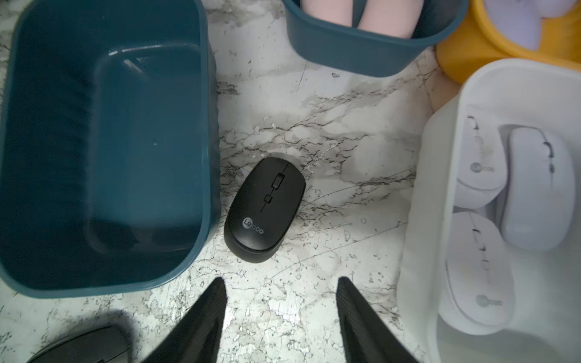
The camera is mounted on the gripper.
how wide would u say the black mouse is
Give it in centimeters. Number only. 5.8
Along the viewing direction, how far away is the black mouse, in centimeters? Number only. 18.7
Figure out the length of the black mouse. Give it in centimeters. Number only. 9.8
